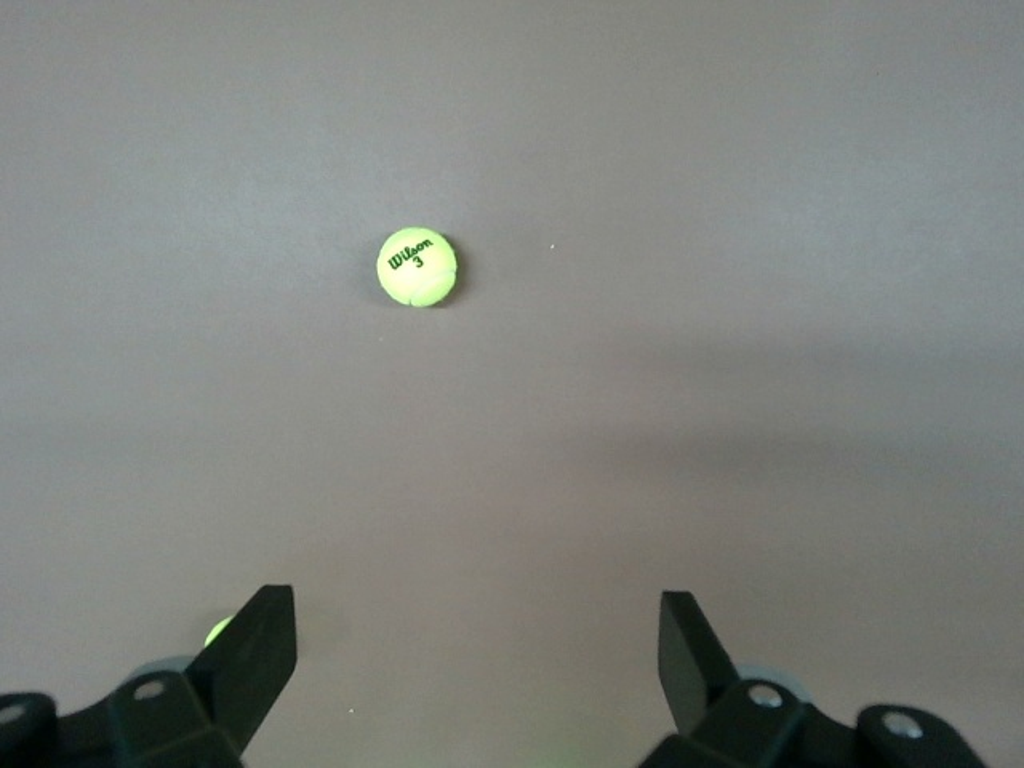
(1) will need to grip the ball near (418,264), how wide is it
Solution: 67 mm
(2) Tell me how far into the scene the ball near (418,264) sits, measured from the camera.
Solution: 525 mm
